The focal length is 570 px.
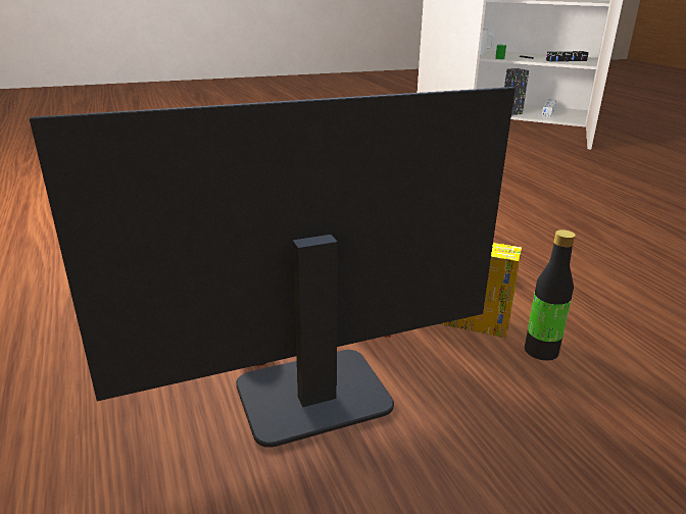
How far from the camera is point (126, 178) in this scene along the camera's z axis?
25.63 inches

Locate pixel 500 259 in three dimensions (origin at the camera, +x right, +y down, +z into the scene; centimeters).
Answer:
(27.5, 0.5, 98.5)

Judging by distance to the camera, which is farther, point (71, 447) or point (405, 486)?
point (71, 447)

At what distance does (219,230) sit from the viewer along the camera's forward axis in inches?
28.35

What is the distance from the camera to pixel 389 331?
2.949ft

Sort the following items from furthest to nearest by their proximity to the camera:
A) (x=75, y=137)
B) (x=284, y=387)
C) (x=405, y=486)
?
(x=284, y=387) > (x=405, y=486) > (x=75, y=137)

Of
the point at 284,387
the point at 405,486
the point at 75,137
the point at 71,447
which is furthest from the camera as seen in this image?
the point at 284,387

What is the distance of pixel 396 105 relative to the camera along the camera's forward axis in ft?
2.413

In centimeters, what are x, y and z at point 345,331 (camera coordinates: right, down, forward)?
(0.4, 11.5, 86.6)

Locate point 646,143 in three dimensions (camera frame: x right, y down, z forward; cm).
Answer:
(123.4, -46.2, 228.1)

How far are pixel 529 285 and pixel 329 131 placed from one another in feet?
2.294

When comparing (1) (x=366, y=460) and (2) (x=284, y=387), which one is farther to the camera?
(2) (x=284, y=387)

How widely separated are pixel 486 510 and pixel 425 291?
1.064 ft

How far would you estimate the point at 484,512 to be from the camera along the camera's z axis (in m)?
0.709

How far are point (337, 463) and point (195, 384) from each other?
0.283m

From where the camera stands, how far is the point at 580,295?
1.191 metres

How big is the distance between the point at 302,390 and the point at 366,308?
0.155 m

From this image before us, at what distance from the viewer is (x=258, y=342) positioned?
0.815 meters

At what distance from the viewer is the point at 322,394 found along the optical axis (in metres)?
0.867

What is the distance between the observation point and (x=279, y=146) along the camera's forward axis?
70.1cm

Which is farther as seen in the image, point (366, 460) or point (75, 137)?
point (366, 460)

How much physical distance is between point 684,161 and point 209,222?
1985mm

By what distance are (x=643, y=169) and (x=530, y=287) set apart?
1057mm
